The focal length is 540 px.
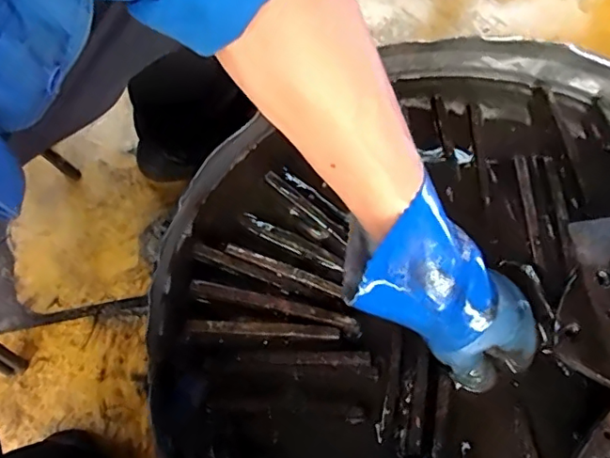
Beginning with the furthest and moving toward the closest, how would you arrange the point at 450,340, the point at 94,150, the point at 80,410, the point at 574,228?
the point at 94,150
the point at 80,410
the point at 574,228
the point at 450,340

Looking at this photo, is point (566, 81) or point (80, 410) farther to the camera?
point (80, 410)

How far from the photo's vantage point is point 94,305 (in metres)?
0.85

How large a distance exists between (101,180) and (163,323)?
0.56 metres

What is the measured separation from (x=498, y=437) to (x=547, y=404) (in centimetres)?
6.5

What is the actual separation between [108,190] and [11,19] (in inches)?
26.22

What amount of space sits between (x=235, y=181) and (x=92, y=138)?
1.798 ft

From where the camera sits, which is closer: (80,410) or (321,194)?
(321,194)

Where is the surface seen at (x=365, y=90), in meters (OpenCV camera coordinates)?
(0.037, -0.084, 0.358)

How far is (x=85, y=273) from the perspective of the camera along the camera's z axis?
0.88 m

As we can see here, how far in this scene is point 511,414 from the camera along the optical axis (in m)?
0.46

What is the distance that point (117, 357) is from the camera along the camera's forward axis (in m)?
0.83

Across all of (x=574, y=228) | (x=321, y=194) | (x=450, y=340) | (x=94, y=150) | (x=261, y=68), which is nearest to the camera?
(x=261, y=68)

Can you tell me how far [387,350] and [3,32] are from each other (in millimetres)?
359

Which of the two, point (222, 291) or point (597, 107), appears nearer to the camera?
point (222, 291)

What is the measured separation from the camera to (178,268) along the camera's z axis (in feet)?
1.60

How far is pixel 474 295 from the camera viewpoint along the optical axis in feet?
1.37

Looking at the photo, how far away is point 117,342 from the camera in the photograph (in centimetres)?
83.5

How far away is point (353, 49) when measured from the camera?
1.141ft

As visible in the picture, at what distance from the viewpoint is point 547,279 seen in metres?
0.52

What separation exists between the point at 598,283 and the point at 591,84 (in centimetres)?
24.4

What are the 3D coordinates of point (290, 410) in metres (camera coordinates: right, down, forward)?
(-0.013, 0.156, 0.443)

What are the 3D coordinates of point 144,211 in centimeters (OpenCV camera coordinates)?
(-28.1, -2.7, 93.4)
